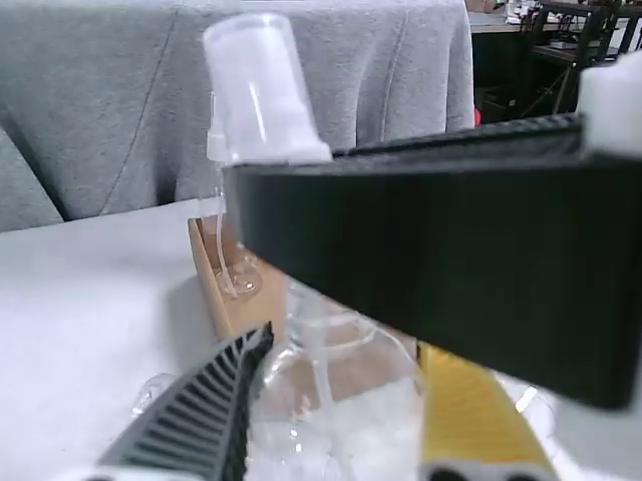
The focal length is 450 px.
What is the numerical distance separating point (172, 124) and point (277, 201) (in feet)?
1.28

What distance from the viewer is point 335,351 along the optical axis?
0.10 m

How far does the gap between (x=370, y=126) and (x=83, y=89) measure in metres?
0.29

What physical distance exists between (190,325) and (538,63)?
2299 millimetres

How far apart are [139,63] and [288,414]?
0.36 metres

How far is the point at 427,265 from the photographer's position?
5.4 centimetres

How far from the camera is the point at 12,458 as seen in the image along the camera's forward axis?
0.803 ft

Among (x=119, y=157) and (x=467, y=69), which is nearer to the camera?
(x=119, y=157)

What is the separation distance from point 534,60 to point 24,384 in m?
2.37

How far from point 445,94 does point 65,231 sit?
42.9 cm

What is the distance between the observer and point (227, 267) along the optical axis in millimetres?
359

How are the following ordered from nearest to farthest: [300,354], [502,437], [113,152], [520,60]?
[502,437] → [300,354] → [113,152] → [520,60]

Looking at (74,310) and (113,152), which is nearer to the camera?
(74,310)

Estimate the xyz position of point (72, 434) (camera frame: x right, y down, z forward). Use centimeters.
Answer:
(-14.2, 11.0, 25.8)

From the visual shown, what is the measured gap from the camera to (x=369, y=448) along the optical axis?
0.320 ft

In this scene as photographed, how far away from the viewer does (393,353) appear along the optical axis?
0.341ft

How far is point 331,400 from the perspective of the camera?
0.329ft

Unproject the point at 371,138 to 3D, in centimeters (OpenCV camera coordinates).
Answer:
(5.7, -12.1, 53.3)

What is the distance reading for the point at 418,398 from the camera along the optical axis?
10.0 centimetres

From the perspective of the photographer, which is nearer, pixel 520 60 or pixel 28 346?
pixel 28 346

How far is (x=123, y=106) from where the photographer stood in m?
0.40

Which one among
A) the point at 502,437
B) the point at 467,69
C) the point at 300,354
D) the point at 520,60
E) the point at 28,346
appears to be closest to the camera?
the point at 502,437

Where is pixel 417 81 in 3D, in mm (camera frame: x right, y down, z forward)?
(105, -176, 502)
